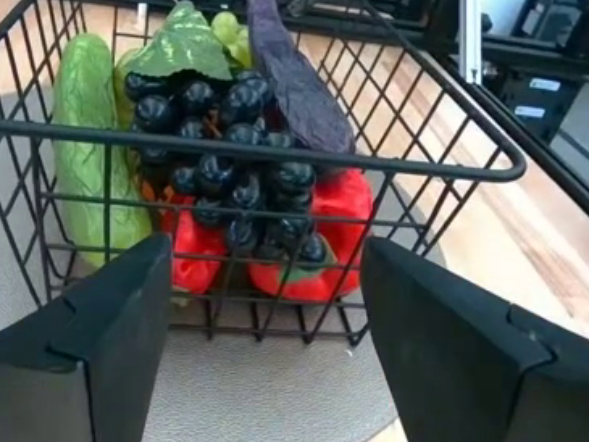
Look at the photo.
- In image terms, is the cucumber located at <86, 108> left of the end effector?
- yep
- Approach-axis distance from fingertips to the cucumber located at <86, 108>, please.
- Along the tool axis, the cucumber located at <86, 108> sits beyond the tool tip by 17.7 centimetres.
